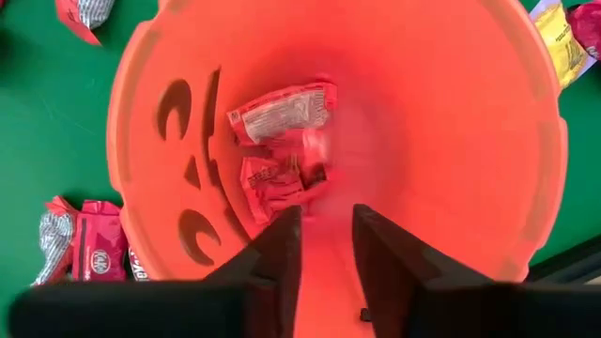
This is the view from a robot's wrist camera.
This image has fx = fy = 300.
If the photo is cropped starting at the lower edge, would the red packet near x=100, y=242 be removed before the yellow packet near x=566, y=51? Format: JSON Answer: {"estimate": "yes"}
For someone standing in front of the camera and facing it, is the red packet near x=100, y=242 to their left or right? Format: JSON Answer: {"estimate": "right"}
Which side of the yellow packet near x=566, y=51, left or right in the camera view, faces away from the red packet near x=100, y=242? Format: JSON Answer: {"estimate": "right"}
With a gradient filter shading the upper part of the frame, which of the yellow packet near x=566, y=51 or the red packet near x=100, y=242 receives heavier shading? Format: JSON Answer: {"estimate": "the yellow packet"}
Which direction, right or left, would the yellow packet near x=566, y=51 travel in this view if relocated to the gripper's other side? Format: JSON Answer: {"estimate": "left"}
